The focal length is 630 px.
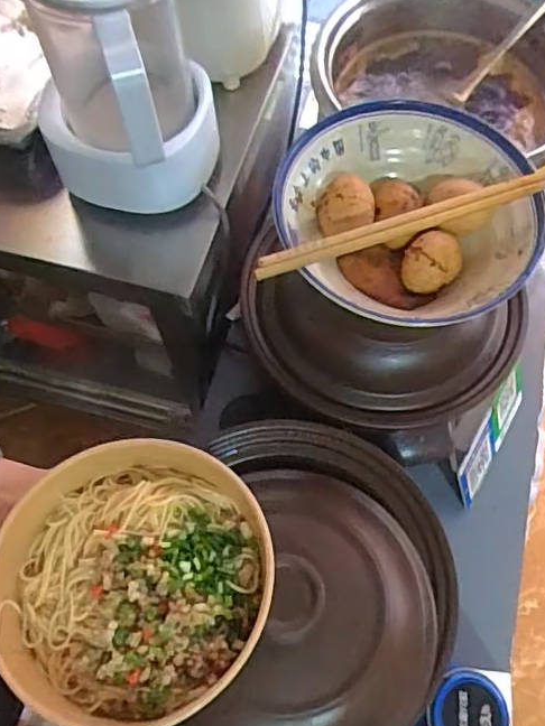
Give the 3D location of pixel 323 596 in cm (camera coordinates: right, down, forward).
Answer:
(3.4, 15.5, 41.0)

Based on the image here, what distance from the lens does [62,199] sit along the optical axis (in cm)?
69.0

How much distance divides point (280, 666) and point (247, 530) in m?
0.12

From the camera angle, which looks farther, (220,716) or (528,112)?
(528,112)

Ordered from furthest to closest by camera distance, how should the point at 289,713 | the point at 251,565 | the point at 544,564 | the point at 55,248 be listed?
1. the point at 544,564
2. the point at 55,248
3. the point at 289,713
4. the point at 251,565

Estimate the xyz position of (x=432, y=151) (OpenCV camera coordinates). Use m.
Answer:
(0.131, -0.172, 0.517)

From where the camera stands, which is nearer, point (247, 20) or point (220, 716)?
point (220, 716)

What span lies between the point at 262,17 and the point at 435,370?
0.50 meters

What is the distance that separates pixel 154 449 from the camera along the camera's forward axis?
35.9cm

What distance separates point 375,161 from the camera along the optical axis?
528 mm

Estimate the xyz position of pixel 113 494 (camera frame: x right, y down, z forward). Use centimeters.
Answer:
(-9.0, 7.5, 35.7)

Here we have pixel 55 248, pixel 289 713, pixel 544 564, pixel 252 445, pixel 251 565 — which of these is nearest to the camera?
pixel 251 565

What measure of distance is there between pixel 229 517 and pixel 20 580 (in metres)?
0.12

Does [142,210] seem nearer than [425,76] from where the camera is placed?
Yes

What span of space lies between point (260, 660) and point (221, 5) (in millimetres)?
670

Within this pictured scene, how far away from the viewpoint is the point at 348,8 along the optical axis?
71.0 centimetres

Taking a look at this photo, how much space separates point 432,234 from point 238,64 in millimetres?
430

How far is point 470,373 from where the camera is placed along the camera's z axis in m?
0.53

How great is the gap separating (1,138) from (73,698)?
0.58 metres

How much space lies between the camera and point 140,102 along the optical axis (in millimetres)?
530

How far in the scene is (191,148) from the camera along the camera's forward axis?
649 millimetres

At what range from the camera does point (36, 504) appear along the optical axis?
1.121 ft

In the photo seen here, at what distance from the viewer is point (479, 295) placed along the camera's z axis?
45.8 cm
